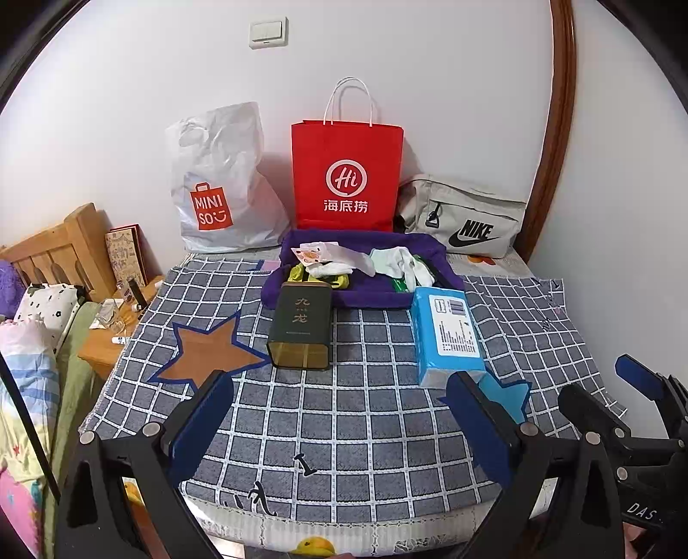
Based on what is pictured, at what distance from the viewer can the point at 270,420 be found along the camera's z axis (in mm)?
297

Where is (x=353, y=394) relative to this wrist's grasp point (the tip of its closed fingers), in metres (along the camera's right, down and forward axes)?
(0.018, 0.092, 0.205)

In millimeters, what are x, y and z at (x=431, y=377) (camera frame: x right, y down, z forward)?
(119, 102, 320)

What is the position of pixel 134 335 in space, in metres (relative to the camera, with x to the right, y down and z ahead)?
(-0.360, 0.064, 0.358)

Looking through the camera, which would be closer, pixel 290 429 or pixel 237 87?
pixel 290 429

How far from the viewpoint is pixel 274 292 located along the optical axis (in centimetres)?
42.4

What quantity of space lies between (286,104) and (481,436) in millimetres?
674

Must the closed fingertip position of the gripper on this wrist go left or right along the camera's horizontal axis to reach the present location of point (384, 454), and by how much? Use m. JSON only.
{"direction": "right", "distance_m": 0.053}

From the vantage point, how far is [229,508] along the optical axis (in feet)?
0.664

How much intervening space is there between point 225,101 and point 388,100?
39.3cm

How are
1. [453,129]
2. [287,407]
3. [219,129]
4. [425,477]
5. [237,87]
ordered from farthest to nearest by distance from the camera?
1. [453,129]
2. [237,87]
3. [219,129]
4. [287,407]
5. [425,477]

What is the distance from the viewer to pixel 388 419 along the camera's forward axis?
0.308 meters

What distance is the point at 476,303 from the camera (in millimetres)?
464

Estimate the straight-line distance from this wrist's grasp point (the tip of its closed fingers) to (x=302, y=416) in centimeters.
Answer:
21.3

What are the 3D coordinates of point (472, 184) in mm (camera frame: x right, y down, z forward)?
(334, -287, 560)

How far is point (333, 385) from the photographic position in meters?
0.343

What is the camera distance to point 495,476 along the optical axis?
2.36 inches

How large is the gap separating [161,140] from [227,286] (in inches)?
18.94

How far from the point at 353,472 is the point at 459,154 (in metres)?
0.729

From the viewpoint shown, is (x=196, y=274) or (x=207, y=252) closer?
(x=196, y=274)

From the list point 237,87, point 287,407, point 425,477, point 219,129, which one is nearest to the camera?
point 425,477

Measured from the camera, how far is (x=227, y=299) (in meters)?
0.454

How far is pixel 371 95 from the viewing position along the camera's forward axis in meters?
0.480

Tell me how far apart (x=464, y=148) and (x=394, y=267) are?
418 millimetres

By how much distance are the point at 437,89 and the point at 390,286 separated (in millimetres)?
509

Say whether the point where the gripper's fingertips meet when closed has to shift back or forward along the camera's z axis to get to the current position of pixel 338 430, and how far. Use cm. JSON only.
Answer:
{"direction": "forward", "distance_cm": 16.5}

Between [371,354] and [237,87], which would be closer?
[371,354]
